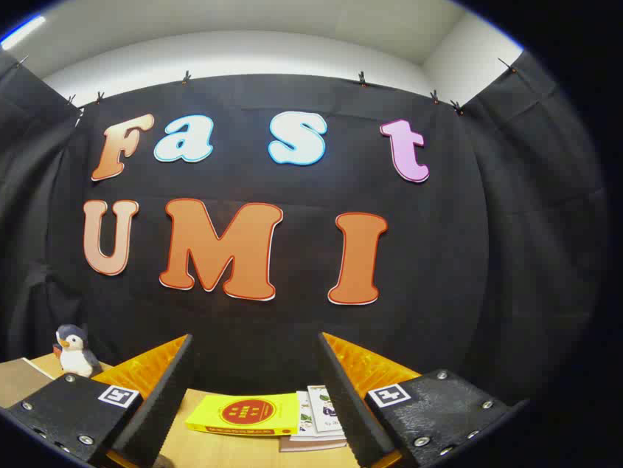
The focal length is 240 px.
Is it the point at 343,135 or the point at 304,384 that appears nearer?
the point at 304,384

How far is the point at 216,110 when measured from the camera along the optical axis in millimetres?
776

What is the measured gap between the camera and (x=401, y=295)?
0.726 metres

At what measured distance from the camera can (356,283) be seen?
710mm

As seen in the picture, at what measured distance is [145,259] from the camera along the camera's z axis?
664 mm

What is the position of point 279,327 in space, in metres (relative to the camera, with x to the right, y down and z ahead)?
(-0.084, 0.318, 0.667)

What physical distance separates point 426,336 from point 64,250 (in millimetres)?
1529

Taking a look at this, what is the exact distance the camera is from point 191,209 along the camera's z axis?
2.270 feet

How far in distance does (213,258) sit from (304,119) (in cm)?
62.7

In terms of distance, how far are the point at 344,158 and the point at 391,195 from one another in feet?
0.669

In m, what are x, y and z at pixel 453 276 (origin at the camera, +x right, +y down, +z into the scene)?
(0.522, 0.165, 0.753)

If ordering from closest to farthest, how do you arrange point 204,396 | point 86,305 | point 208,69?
1. point 204,396
2. point 86,305
3. point 208,69

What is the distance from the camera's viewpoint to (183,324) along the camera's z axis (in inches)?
25.31

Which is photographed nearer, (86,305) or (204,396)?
(204,396)

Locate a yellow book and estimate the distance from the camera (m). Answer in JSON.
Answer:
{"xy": [244, 414], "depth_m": 0.403}

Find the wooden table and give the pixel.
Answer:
(238, 458)

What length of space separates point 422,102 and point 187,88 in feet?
3.484

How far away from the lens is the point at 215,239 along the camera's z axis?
2.242 feet

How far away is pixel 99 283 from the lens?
0.644 meters
